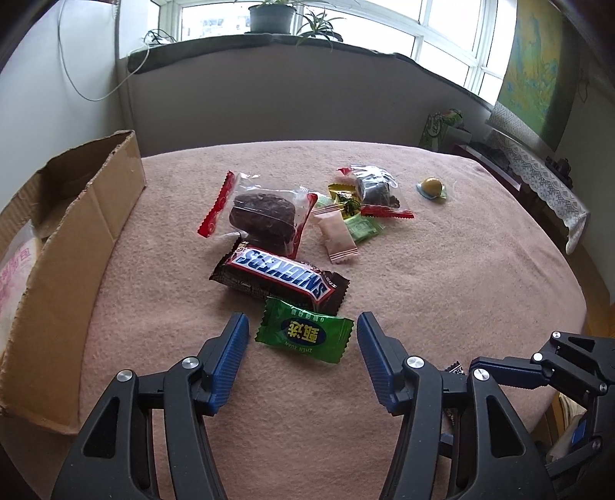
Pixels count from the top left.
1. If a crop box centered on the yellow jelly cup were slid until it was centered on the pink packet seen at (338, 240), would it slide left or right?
left
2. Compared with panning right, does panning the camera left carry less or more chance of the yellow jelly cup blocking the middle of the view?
less
